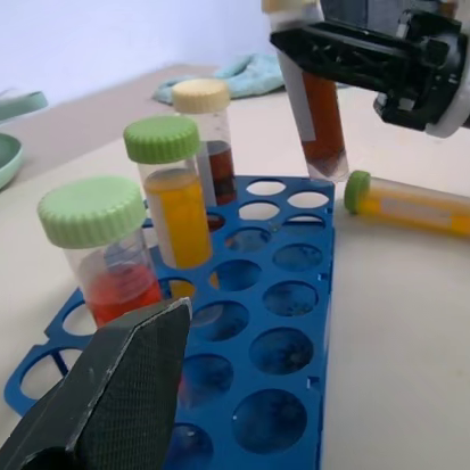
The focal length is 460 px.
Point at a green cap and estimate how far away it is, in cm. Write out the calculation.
Pixel: (357, 191)
Endpoints: (346, 208), (364, 172)
Size in the image = √((364 - 346)² + (208 - 172)²) = 40 px
Physical size ≈ 3.1 cm
Depth = focal length · physical size / size in the image = 460 · 3.1 / 40 = 35.6 cm
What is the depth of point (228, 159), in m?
0.292
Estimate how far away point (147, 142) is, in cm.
20.3
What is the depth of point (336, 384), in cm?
22.7
